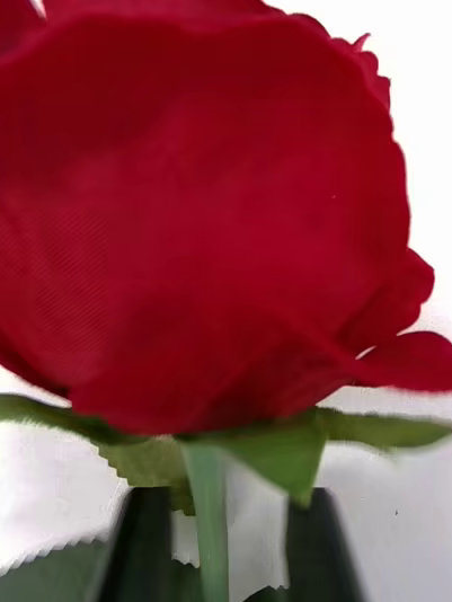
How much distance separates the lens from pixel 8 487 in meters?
0.117

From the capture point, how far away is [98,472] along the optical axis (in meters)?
0.118

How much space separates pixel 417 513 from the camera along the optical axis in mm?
125

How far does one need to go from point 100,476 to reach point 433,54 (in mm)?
154

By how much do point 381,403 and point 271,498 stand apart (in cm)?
4.0

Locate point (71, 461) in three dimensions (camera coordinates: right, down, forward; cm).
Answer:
(-4.1, 4.2, 11.8)

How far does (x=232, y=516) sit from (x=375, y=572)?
43mm

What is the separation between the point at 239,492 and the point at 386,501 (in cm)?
4.1

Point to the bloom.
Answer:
[200,200]

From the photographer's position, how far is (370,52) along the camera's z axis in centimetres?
12.5

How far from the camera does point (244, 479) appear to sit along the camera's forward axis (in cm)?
12.0

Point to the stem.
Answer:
[209,551]

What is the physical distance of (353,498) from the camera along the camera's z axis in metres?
0.124

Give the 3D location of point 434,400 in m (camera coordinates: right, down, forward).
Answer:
(0.057, 0.027, 0.122)

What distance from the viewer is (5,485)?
11.7 centimetres

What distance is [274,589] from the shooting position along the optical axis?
0.119 m
